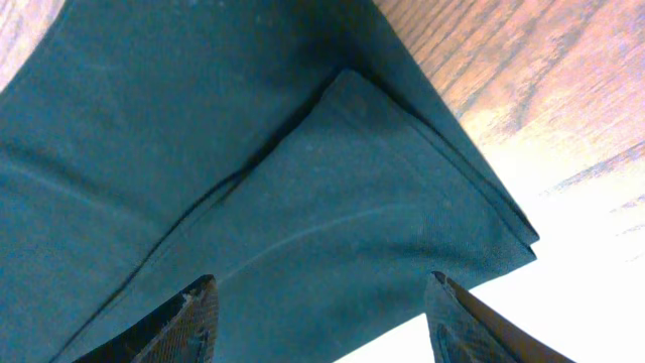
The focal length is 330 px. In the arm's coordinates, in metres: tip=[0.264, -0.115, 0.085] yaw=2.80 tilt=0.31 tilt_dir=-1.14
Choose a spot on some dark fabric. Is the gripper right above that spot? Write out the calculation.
Dark fabric: pixel (157, 96)
Spot straight below the gripper: (356, 206)
Error right in the picture ~ -0.125 m
Error up in the picture ~ 0.062 m
Picture right, in the arm's axes = (cos(yaw), sin(yaw)) = (cos(2.80), sin(2.80)) = (-0.942, 0.335)
Picture up, in the arm's axes = (-sin(yaw), cos(yaw)) = (-0.335, -0.942)
Move = error right * picture right + error up * picture up = -0.125 * (-0.942, 0.335) + 0.062 * (-0.335, -0.942) = (0.097, -0.100) m
Target = tip + move = (0.264, -0.115) + (0.097, -0.100) = (0.361, -0.215) m
Distance to move = sqrt(0.097**2 + (-0.100)**2) = 0.139 m
Lined up (within 0.02 m)? 0.139 >= 0.02, so no
